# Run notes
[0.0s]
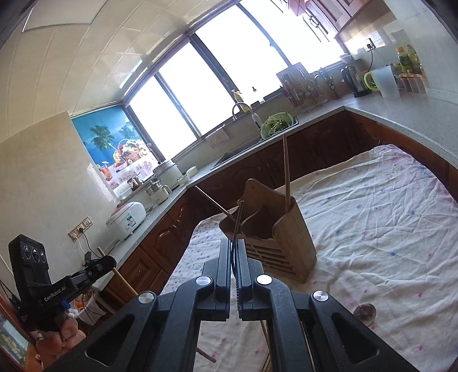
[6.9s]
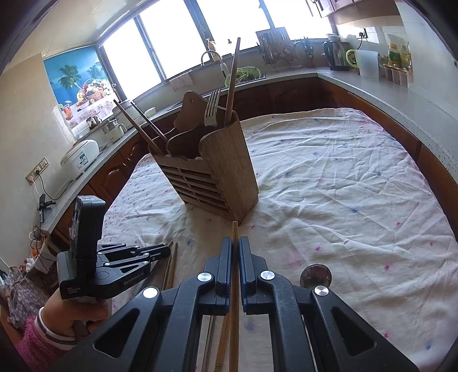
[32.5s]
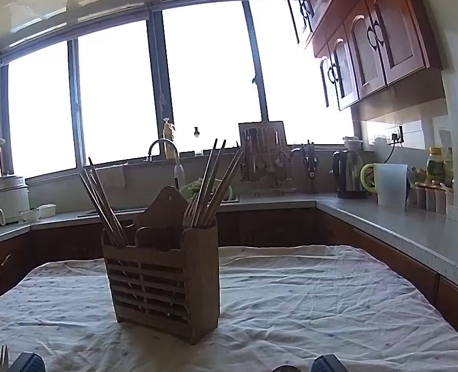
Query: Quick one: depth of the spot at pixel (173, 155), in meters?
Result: 1.95m
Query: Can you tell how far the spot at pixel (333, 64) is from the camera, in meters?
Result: 1.65m
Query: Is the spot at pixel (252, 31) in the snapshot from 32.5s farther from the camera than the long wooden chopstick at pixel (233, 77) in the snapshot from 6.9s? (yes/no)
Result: yes
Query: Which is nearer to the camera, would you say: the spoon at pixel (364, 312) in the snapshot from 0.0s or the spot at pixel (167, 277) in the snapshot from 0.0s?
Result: the spoon at pixel (364, 312) in the snapshot from 0.0s
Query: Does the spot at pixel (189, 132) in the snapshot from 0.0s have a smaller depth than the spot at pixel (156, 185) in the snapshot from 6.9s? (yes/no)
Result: no
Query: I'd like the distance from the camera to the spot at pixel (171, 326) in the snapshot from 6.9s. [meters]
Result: 0.04m
